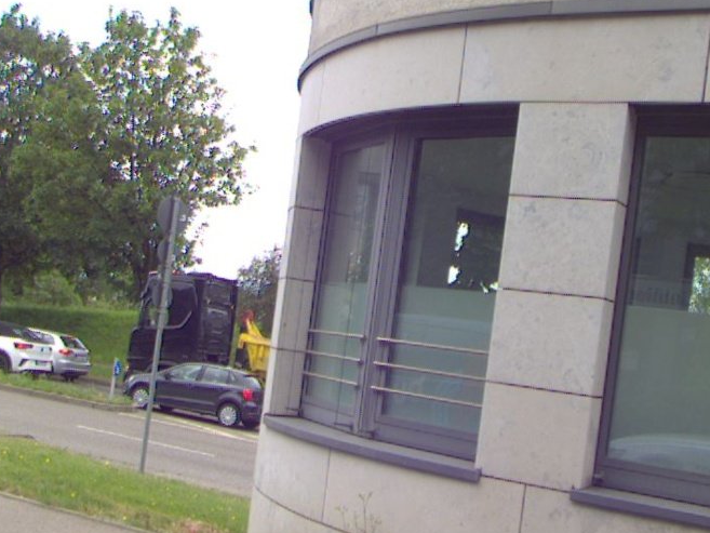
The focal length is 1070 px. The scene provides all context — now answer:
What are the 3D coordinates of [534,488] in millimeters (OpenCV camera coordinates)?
(966, 1148, 5676)

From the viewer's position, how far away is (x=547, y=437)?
568 cm

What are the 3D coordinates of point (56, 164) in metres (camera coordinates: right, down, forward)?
(-8.95, -2.92, 32.16)

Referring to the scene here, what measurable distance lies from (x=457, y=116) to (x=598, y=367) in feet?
5.78

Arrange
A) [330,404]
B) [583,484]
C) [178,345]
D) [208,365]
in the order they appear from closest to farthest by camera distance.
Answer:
[583,484] → [330,404] → [208,365] → [178,345]

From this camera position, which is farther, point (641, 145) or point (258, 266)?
point (258, 266)

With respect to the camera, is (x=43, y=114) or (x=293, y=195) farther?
(x=43, y=114)

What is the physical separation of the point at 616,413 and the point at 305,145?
10.3 ft

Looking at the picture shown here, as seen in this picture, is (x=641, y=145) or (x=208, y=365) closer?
(x=641, y=145)

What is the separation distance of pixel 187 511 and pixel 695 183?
542 centimetres

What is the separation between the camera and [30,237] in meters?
45.0

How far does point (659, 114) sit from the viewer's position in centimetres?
574

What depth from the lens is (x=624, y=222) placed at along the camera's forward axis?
5.74 meters

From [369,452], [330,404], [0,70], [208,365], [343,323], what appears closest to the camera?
[369,452]

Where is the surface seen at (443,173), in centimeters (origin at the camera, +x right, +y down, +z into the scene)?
(79, -79, 964)

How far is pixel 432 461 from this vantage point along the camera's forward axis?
608 cm

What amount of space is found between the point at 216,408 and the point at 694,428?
71.3ft

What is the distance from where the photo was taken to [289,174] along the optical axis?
7.93 m

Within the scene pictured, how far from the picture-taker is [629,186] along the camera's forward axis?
576 cm

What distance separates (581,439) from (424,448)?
1.13 m

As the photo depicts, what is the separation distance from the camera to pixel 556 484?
5.64m

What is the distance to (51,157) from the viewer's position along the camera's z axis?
3414 cm

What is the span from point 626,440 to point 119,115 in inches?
1131
